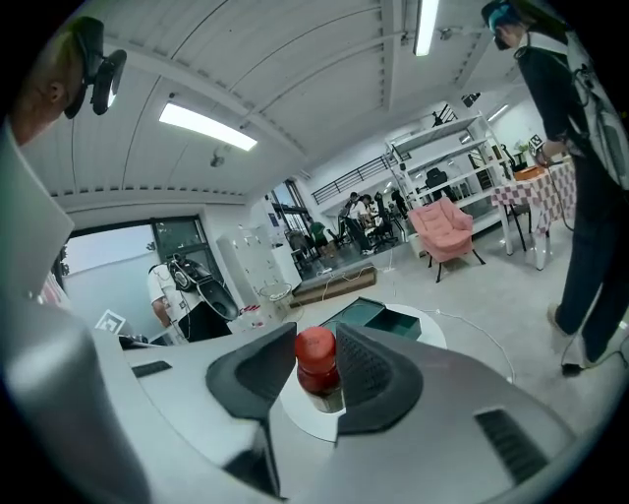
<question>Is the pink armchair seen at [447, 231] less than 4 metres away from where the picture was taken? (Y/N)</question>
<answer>Y</answer>
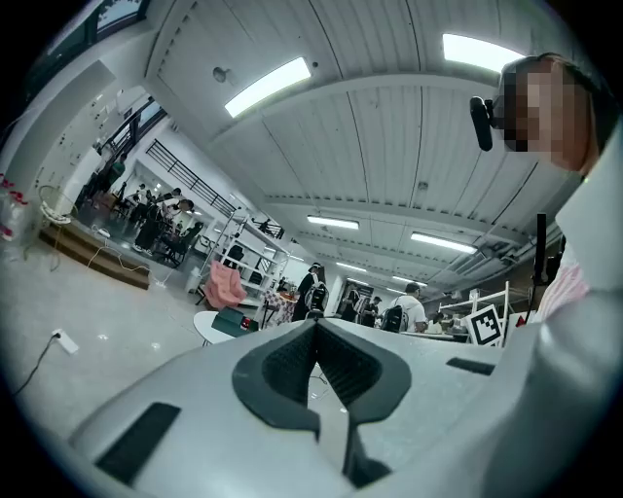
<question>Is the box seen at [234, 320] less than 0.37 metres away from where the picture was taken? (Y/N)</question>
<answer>N</answer>
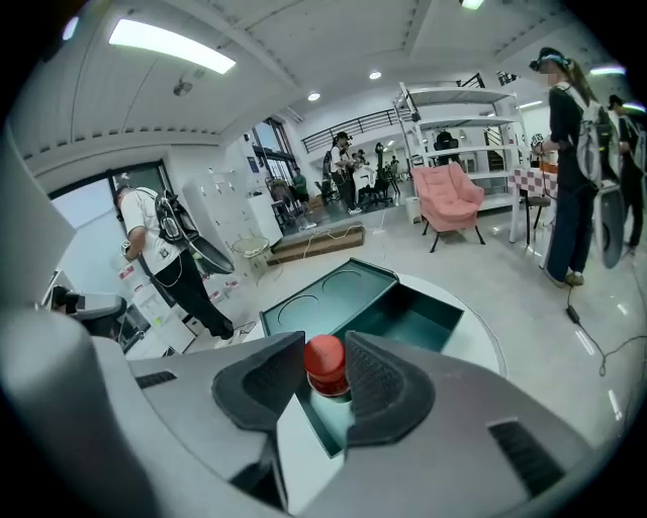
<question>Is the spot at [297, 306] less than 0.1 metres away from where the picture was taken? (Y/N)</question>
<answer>N</answer>
